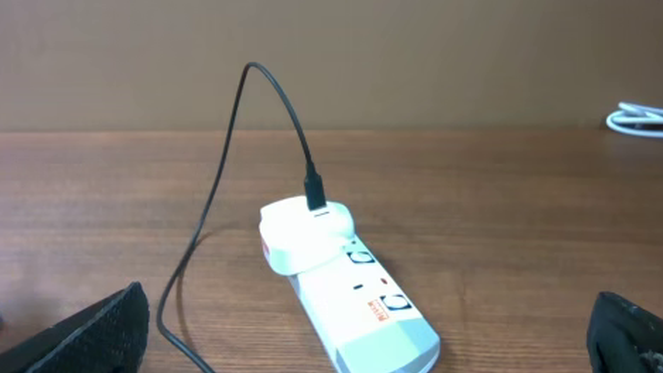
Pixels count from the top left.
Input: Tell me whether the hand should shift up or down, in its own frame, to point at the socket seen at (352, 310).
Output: Shift down.
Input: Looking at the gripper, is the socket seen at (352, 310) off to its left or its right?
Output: For the socket seen at (352, 310), it's left.
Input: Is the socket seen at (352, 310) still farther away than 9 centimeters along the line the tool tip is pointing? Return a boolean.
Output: True
